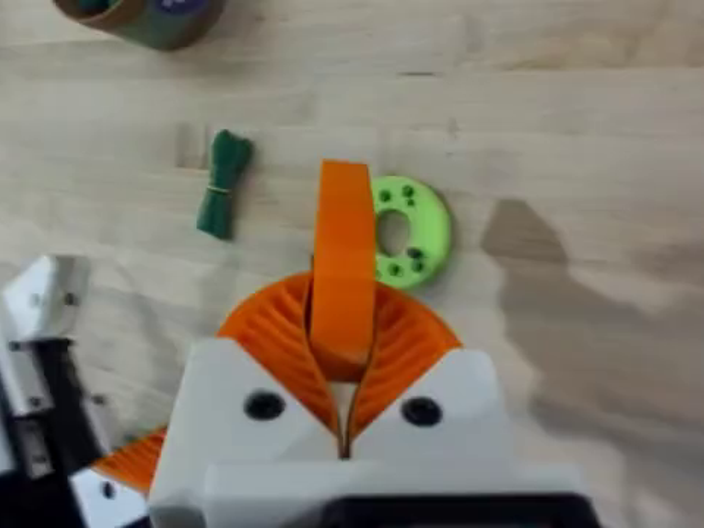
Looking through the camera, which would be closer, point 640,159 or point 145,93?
point 640,159

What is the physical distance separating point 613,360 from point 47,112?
0.66m

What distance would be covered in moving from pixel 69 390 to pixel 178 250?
20.9 cm

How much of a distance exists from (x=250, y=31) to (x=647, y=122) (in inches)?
13.73

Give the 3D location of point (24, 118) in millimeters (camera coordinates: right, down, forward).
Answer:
(-412, -184, 654)

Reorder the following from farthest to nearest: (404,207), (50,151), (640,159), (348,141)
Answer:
1. (50,151)
2. (348,141)
3. (404,207)
4. (640,159)

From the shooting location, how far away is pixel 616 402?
1.193 ft

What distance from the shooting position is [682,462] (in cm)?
34.6

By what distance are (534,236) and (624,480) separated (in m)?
0.17

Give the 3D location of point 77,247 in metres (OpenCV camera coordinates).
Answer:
(-0.316, -0.019, 0.603)

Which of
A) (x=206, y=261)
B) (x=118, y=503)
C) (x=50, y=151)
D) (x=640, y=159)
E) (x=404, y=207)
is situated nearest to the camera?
(x=118, y=503)

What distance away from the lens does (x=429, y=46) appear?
42.8cm

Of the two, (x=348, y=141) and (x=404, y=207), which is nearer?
(x=404, y=207)

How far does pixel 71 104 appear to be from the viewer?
0.61m

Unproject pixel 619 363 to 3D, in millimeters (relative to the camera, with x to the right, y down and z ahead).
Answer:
(178, 66, 364)

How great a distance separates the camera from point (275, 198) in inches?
19.23

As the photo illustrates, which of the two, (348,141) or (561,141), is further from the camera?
(348,141)

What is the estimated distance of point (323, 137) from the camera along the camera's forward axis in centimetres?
46.8

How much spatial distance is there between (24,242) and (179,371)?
29.4 cm

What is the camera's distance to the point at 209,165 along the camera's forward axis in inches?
20.55

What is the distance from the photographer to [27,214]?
646 mm

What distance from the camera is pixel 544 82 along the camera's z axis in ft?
1.28

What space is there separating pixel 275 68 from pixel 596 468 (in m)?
0.41
